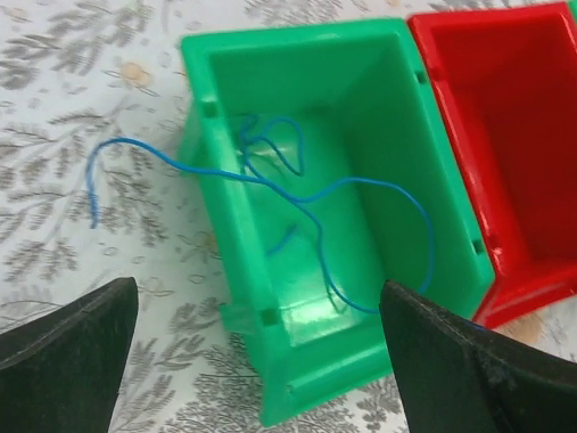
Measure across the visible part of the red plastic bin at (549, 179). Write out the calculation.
Actual span ~ 17.3 cm
Edges: (501, 11), (565, 297)
Apparent span = sqrt((565 - 501)**2 + (297 - 11)**2) = 293 px
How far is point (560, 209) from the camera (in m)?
0.292
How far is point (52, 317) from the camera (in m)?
0.104
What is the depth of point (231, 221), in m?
0.184
